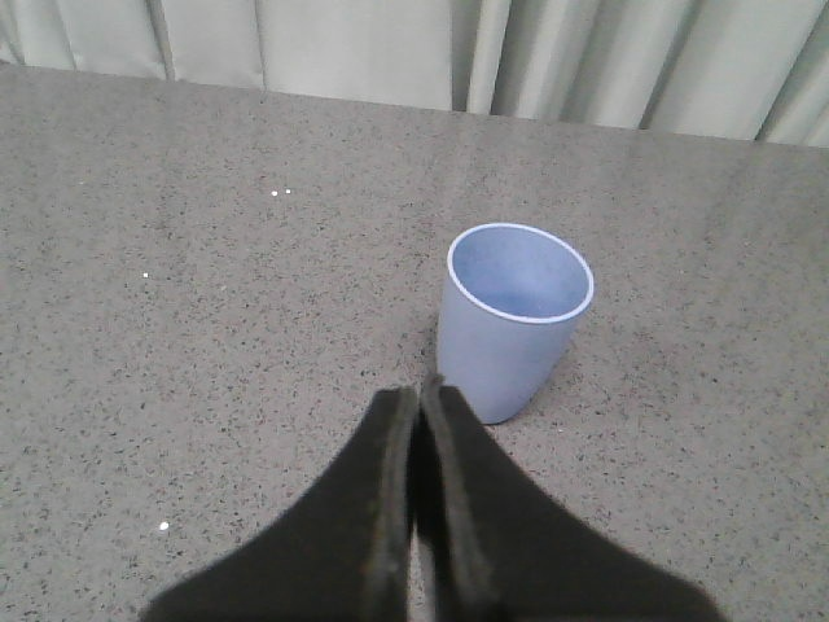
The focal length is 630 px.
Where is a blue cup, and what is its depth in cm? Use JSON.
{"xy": [520, 285], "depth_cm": 38.3}
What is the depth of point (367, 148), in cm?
59.9
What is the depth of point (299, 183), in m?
0.544
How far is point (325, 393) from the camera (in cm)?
38.6
